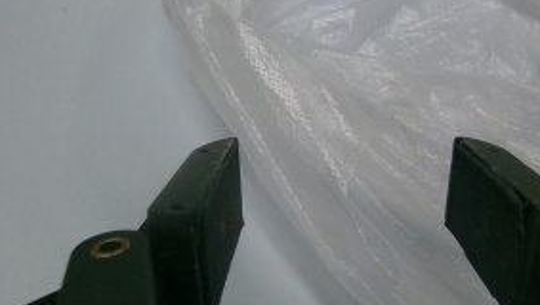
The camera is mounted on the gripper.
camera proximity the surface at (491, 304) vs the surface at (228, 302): The surface at (491, 304).
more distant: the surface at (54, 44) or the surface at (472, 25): The surface at (54, 44).
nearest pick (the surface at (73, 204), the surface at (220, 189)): The surface at (220, 189).
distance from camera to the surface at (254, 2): 22.3 centimeters.
